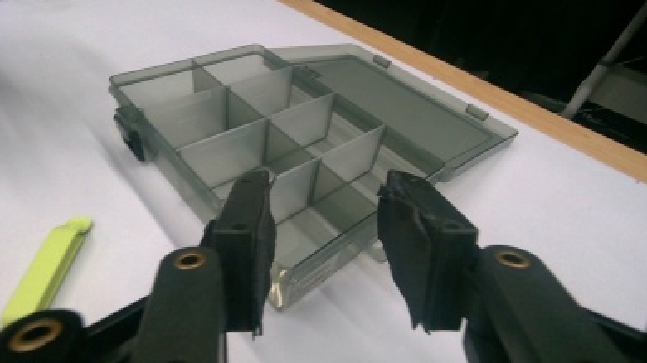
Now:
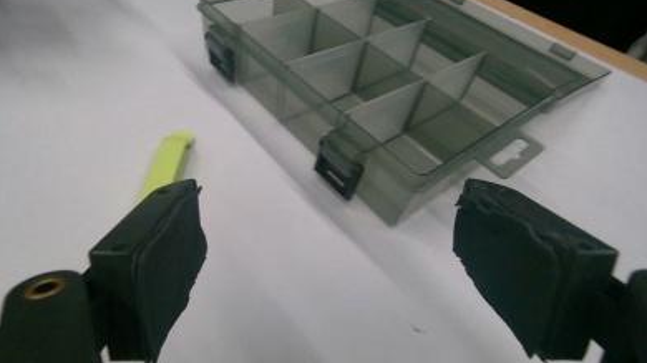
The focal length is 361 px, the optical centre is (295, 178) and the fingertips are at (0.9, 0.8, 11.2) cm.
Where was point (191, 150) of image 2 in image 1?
[86, 237]
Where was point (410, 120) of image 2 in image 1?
[313, 194]
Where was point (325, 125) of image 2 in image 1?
[209, 211]
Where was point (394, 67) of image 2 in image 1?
[292, 145]
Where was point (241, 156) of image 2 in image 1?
[137, 241]
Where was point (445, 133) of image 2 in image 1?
[351, 203]
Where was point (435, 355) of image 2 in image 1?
out of view
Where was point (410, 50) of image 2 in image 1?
[323, 121]
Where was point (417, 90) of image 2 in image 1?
[311, 168]
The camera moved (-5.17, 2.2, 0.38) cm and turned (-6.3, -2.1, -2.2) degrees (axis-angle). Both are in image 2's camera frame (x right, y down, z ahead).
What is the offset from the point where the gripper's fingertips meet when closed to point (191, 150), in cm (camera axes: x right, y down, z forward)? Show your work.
In image 1: (86, 237)
Lens distortion: small
Corrected for the turn = (86, 237) rotated by (6.3, 2.1, 2.2) degrees = (104, 189)
Disparity in x = 104 - 191 = -87 px
Pixels from centre = 104 - 295 = -191 px
Depth = (focal length * move right - pixels from centre * move ahead) / disparity = (361 * (-5.17) - (-191) * 0.38) / (-87) = (-1866.37 - (-72.58)) / (-87) = -1793.79 / (-87) = 20.6 cm
Right of the camera = (x - centre x) * depth / focal length = (191 - 295) * 20.6 / 361 = -5.9 cm
Down from the camera = (y - centre y) * depth / focal length = (150 - 178) * 20.6 / 361 = -1.6 cm
From the fingertips = (right, down, depth) - fingertips = (-5.9, -1.6, 20.6) - (0.9, 0.8, 11.2) = (-6.8, -2.4, 9.4) cm
Between the fingers? no
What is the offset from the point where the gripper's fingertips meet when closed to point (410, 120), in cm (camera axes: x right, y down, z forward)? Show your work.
In image 1: (313, 194)
Lens distortion: small
Corrected for the turn = (313, 194) rotated by (6.3, 2.1, 2.2) degrees = (326, 155)
Disparity in x = 326 - 410 = -84 px
Pixels from centre = 326 - 295 = 31 px
Depth = (focal length * move right - pixels from centre * move ahead) / disparity = (361 * (-5.17) - 31 * 0.38) / (-84) = (-1866.37 - 11.78) / (-84) = -1878.15 / (-84) = 22.4 cm
Right of the camera = (x - centre x) * depth / focal length = (410 - 295) * 22.4 / 361 = 7.1 cm
Down from the camera = (y - centre y) * depth / focal length = (120 - 178) * 22.4 / 361 = -3.6 cm
From the fingertips = (right, down, depth) - fingertips = (7.1, -3.6, 22.4) - (0.9, 0.8, 11.2) = (6.2, -4.4, 11.2) cm
Between the fingers? no
